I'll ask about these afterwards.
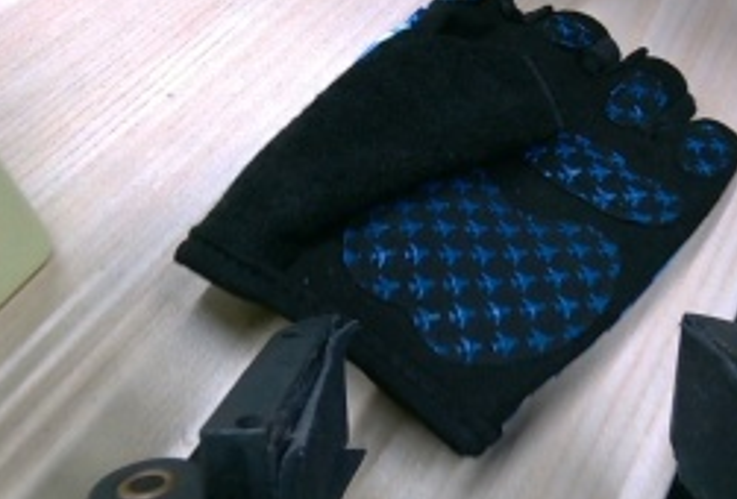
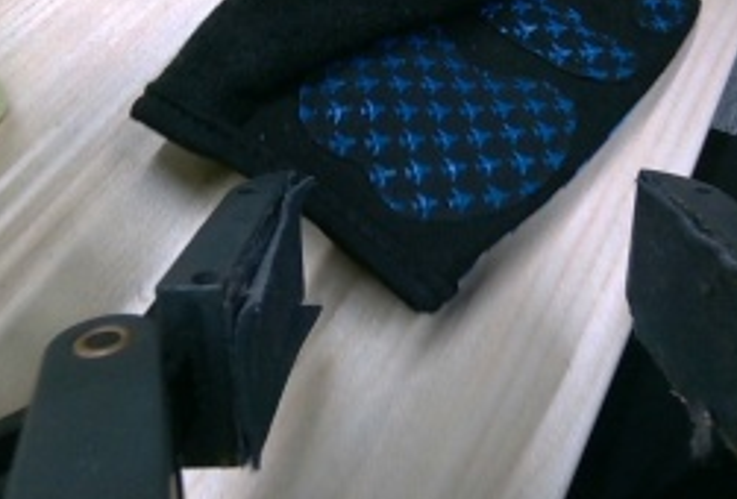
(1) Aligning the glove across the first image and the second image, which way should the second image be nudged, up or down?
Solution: Down.
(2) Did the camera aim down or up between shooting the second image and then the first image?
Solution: Up.
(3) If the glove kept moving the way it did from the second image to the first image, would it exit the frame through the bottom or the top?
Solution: The bottom.
